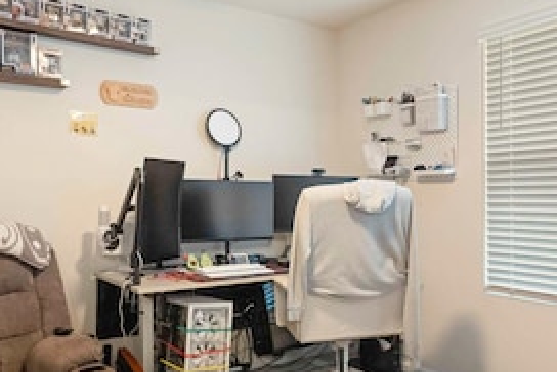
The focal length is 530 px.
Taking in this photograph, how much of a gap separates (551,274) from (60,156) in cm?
291

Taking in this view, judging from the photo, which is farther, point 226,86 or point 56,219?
point 226,86

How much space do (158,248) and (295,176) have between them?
1.12m

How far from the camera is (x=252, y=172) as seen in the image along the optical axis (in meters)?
3.99

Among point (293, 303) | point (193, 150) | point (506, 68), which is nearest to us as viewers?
point (293, 303)

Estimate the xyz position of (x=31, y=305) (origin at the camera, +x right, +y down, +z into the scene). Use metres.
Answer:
(-1.13, 0.56, 2.56)

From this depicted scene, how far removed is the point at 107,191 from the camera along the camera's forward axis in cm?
342

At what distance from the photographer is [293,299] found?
95.3 inches

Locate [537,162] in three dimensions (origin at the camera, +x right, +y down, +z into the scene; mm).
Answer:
(1466, -128, 2851)

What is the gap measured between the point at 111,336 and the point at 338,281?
154 cm

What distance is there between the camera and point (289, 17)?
4152 mm

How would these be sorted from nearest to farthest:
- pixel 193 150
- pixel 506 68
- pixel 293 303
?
pixel 293 303 → pixel 506 68 → pixel 193 150

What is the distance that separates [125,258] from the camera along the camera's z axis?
3.45 m

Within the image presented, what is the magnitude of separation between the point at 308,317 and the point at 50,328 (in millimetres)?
1204

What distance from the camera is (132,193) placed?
3081 mm

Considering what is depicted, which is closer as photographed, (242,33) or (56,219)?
(56,219)

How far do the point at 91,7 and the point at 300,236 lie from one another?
79.9 inches

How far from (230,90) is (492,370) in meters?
2.56

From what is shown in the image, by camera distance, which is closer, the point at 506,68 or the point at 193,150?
the point at 506,68

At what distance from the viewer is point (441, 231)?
3407 mm

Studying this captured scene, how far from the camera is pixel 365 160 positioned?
3967mm

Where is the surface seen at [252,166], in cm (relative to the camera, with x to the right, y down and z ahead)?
(-17, -14, 400)

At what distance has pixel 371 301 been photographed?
2549 mm
